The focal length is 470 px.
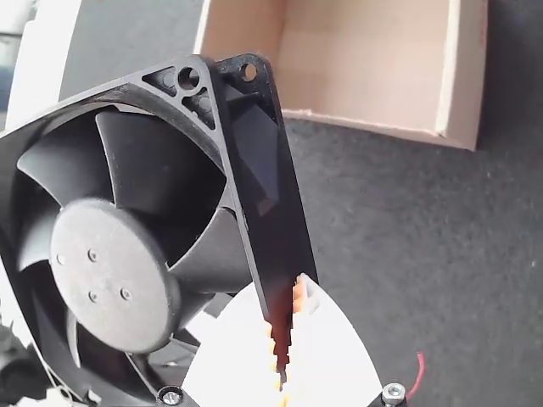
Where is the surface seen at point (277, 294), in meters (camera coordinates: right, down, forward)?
(0.000, 0.023, 0.132)

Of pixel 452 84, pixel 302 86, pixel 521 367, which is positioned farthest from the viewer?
pixel 302 86

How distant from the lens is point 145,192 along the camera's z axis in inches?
5.68

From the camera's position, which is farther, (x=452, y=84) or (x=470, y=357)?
(x=470, y=357)

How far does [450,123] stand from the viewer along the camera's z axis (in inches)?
8.31

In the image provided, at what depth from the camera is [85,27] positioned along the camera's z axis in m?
0.540

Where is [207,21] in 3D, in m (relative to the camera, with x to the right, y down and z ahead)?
(-0.047, -0.129, 0.288)

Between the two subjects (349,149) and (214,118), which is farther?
(349,149)

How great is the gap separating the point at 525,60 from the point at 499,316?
0.571 feet

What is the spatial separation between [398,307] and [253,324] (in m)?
0.215

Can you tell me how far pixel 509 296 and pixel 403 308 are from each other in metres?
0.080

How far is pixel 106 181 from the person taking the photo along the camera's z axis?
15.1cm

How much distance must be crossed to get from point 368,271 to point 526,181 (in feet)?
0.436

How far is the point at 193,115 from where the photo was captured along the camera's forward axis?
12.1cm

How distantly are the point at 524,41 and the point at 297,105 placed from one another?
18.6cm

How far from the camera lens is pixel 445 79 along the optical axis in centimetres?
20.7

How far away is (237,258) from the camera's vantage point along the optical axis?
0.141 meters

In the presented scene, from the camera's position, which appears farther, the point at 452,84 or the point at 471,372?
the point at 471,372

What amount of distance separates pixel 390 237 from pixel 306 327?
0.209 m

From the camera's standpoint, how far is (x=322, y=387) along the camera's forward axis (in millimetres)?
104

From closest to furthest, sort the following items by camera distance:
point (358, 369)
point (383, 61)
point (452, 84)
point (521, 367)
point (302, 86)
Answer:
point (358, 369)
point (452, 84)
point (521, 367)
point (383, 61)
point (302, 86)

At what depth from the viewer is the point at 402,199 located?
1.028ft

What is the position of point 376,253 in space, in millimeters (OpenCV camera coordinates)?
(70, 29, 327)
